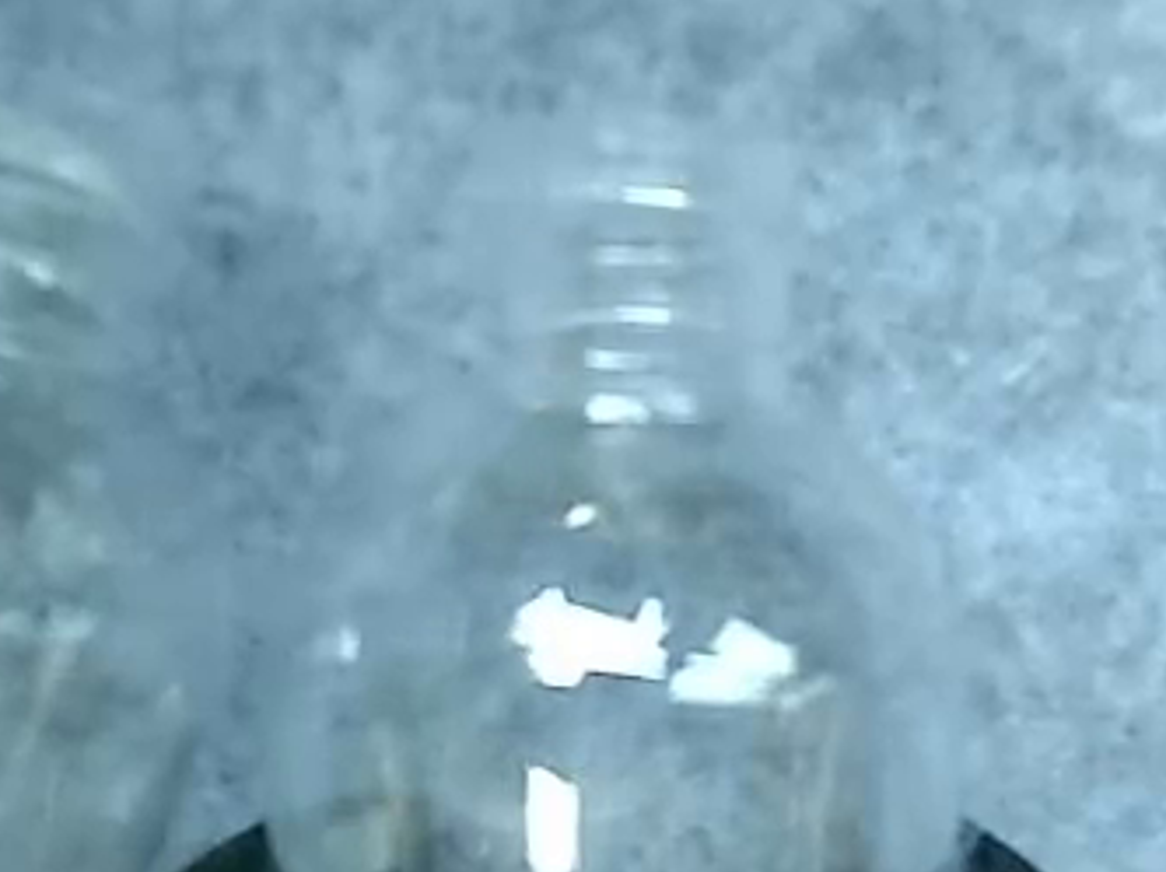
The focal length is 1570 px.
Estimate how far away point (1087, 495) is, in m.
0.11
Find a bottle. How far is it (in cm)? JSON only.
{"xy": [614, 831], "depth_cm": 10.9}
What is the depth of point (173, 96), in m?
0.10
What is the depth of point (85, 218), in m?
0.10
